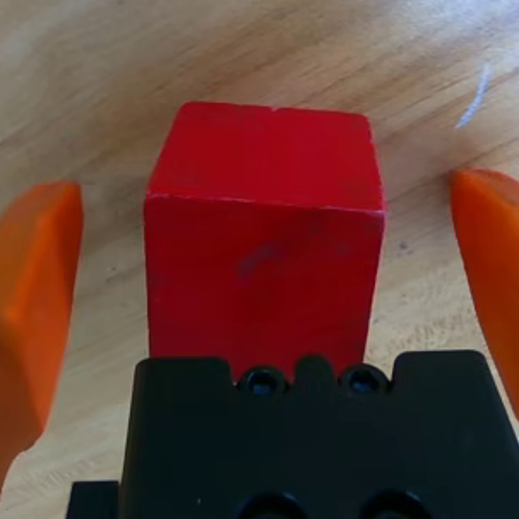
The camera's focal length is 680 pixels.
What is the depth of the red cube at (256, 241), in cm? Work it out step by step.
True size ≈ 3.8 cm
Edges: (144, 233), (379, 251)
Size in the image = √((379 - 144)² + (251 - 233)²) = 236 px
Distance = focal length × true size / size in the image = 680 × 3.8 / 236 = 10.9 cm
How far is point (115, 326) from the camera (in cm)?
17.7
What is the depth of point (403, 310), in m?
0.166
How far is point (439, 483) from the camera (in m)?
0.066
